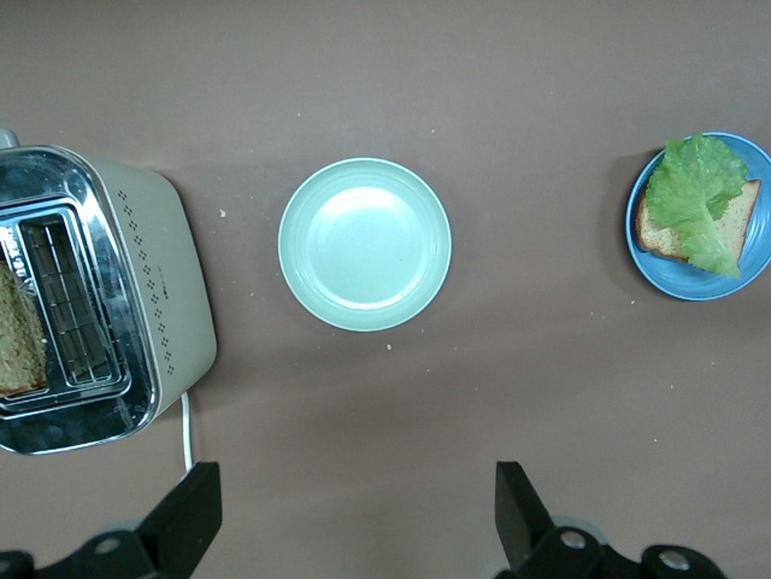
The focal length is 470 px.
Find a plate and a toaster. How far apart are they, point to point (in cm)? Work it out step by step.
Plate: at (365, 241), depth: about 55.4 cm
Toaster: at (98, 244), depth: about 36.9 cm
Offset across the image: about 20.5 cm
Depth offset = 55.4 - 36.9 = 18.5 cm
Total distance = sqrt(offset across the image^2 + depth offset^2) = sqrt(20.5^2 + 18.5^2) = 27.6 cm
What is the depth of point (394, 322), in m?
0.557
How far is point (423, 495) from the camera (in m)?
0.611
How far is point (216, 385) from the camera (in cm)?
57.6
